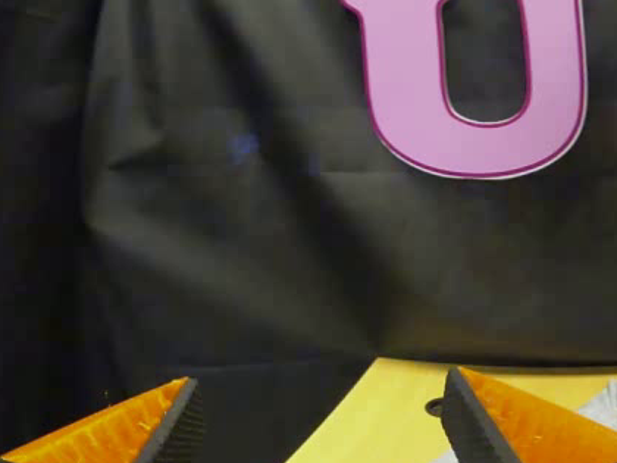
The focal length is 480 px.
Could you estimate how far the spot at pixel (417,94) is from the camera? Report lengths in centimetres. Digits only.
54.8

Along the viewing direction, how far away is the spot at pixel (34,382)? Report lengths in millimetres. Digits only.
518

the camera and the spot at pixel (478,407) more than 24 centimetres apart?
nope

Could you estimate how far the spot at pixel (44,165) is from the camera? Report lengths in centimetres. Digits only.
52.9

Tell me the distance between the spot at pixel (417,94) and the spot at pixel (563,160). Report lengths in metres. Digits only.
0.205

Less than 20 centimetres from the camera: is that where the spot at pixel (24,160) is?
nope

